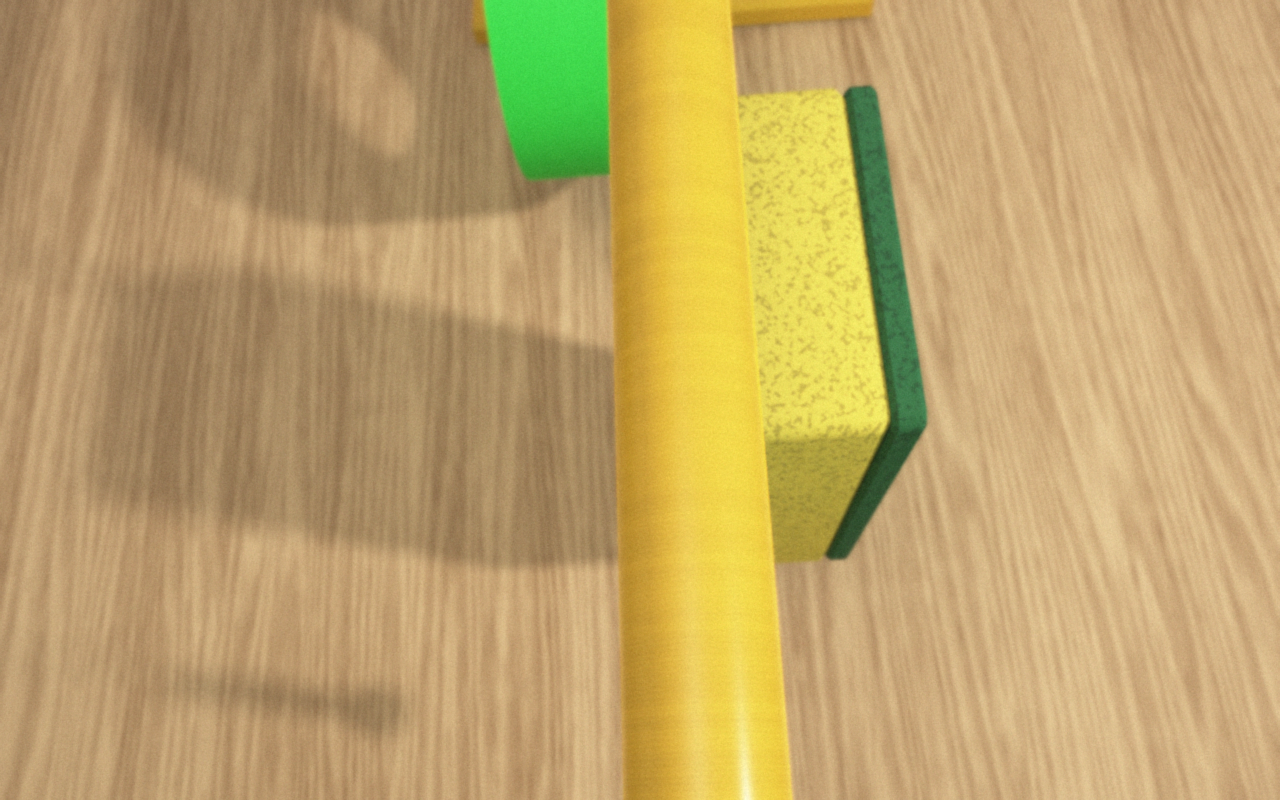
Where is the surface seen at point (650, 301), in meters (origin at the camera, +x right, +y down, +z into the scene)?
(0.001, -0.012, 0.120)

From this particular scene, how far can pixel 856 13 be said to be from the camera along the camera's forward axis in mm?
398

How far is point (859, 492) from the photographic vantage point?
0.671 ft

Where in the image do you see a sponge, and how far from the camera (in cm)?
(827, 315), 17.3 cm

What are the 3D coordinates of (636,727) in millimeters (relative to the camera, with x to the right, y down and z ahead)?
(0, 34, 105)

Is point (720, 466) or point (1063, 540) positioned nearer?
point (720, 466)

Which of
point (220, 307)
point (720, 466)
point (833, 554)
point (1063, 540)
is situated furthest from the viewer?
point (220, 307)

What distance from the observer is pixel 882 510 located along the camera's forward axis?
12.90 inches

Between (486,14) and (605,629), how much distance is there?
0.611ft

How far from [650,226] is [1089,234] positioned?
0.288m

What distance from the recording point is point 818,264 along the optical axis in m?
0.177

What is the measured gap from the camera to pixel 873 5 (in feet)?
1.292

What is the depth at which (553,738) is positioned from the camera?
0.309 meters

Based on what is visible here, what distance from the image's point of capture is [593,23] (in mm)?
258

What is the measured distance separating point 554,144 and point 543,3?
1.63 inches

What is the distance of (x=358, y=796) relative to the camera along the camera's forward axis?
1.005 feet

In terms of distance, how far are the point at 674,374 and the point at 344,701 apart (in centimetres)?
24.5

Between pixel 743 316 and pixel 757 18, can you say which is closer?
pixel 743 316
